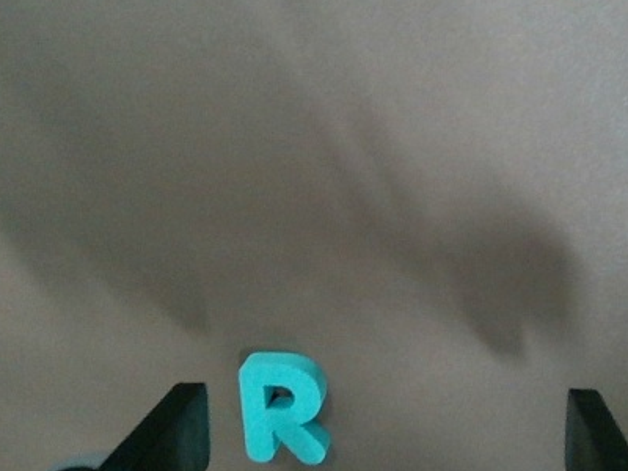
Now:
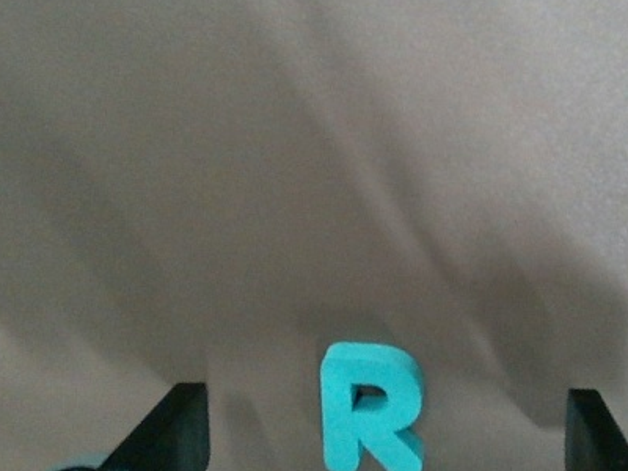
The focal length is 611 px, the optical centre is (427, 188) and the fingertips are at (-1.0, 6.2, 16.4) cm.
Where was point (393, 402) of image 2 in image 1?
[298, 399]
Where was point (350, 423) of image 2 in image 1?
[265, 418]
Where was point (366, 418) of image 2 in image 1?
[277, 414]
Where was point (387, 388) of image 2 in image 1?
[293, 389]
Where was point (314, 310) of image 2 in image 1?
[236, 326]
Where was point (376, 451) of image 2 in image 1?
[287, 441]
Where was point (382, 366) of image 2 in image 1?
[289, 371]
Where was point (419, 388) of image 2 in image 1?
[320, 388]
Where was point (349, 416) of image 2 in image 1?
[263, 413]
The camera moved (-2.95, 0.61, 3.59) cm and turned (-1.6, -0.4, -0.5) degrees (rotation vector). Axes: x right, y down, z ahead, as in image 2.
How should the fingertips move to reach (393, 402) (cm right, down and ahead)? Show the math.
Match in image 1: (298, 399)
Lens distortion: small
Corrected for the turn = (298, 399) rotated by (1.6, 0.4, 0.5) degrees = (302, 379)
Parallax in x = 302 - 393 = -91 px
Pixels from centre = 302 - 427 = -125 px
Depth = (focal length * move right - pixels from centre * move ahead) / parallax = (611 * (-2.95) - (-125) * 3.59) / (-91) = (-1802.45 - (-448.75)) / (-91) = -1353.7 / (-91) = 14.9 cm
Right of the camera = (x - centre x) * depth / focal length = (393 - 427) * 14.9 / 611 = -0.8 cm
Down from the camera = (y - centre y) * depth / focal length = (402 - 188) * 14.9 / 611 = 5.2 cm
Offset = (right, down, depth) - fingertips = (-0.8, 5.2, 14.9) - (-1.0, 6.2, 16.4) = (0.2, -1.0, -1.5) cm
Between the fingers? maybe
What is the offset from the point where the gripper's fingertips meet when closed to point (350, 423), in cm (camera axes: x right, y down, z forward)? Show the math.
Match in image 1: (265, 418)
Lens distortion: small
Corrected for the turn = (265, 418) rotated by (1.6, 0.4, 0.5) degrees = (269, 397)
Parallax in x = 269 - 350 = -81 px
Pixels from centre = 269 - 427 = -158 px
Depth = (focal length * move right - pixels from centre * move ahead) / parallax = (611 * (-2.95) - (-158) * 3.59) / (-81) = (-1802.45 - (-567.22)) / (-81) = -1235.23 / (-81) = 15.2 cm
Right of the camera = (x - centre x) * depth / focal length = (350 - 427) * 15.2 / 611 = -1.9 cm
Down from the camera = (y - centre y) * depth / focal length = (423 - 188) * 15.2 / 611 = 5.8 cm
Offset = (right, down, depth) - fingertips = (-1.9, 5.8, 15.2) - (-1.0, 6.2, 16.4) = (-0.9, -0.4, -1.2) cm
Between the fingers? yes
